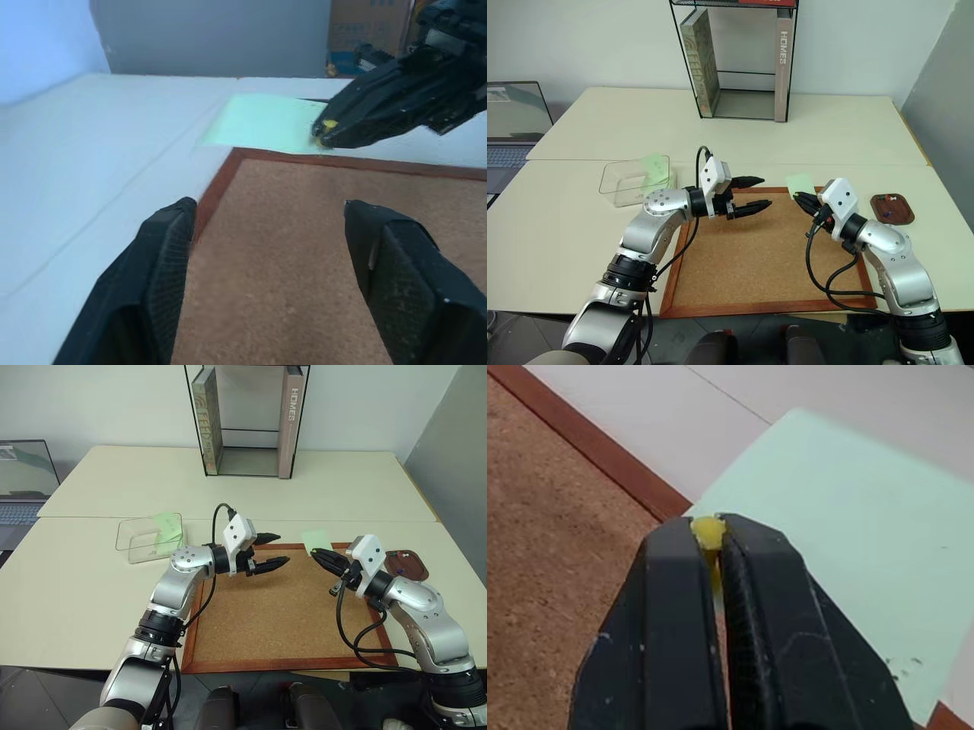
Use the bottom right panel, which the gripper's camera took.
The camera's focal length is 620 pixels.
The yellowish pushpin at <706, 530> appears at a camera distance of 3.7 inches.
The distance from the camera to the spot at <533, 582> exceeds that to the spot at <782, 596> by 5.4 inches.
The depth of the spot at <721, 547> minus the depth of the spot at <785, 675> comes out to 1.1 inches.
The z-distance from the camera to the spot at <670, 477> is 11.5 inches.
The spot at <587, 555> appears at a camera distance of 8.9 inches.
